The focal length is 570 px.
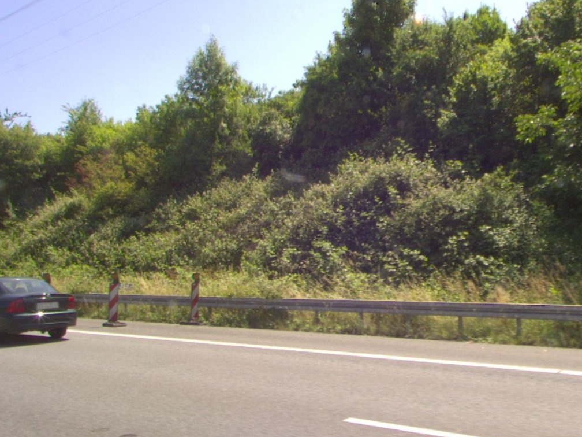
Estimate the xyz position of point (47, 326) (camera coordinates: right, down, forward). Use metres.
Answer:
(-5.09, 2.21, 12.38)

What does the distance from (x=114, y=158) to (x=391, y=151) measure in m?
20.3

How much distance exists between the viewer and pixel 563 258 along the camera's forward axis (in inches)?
584

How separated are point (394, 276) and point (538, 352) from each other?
767 centimetres

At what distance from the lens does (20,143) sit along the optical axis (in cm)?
4021

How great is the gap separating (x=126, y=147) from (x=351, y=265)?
20.0 metres

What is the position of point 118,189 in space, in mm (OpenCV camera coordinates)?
(-9061, -1436, 31404)

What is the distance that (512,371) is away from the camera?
8.05m

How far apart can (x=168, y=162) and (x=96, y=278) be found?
9614mm

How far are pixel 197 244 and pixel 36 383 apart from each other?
1621cm

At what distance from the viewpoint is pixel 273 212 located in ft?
77.5

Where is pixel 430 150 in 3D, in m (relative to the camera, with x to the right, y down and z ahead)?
(5.52, -2.59, 22.16)

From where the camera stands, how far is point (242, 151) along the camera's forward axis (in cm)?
2918

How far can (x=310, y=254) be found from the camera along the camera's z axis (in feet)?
63.4

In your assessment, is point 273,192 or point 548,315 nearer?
point 548,315

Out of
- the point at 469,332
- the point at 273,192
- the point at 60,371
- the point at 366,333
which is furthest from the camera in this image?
the point at 273,192

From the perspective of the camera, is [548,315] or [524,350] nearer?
[524,350]

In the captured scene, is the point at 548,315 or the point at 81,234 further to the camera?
the point at 81,234

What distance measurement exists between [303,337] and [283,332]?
1.47m

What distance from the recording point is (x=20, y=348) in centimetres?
1198

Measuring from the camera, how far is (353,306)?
1422 centimetres

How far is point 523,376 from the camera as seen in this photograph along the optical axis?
25.4ft

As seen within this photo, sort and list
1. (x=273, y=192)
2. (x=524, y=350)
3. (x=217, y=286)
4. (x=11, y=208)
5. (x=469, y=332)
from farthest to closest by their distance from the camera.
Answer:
(x=11, y=208)
(x=273, y=192)
(x=217, y=286)
(x=469, y=332)
(x=524, y=350)
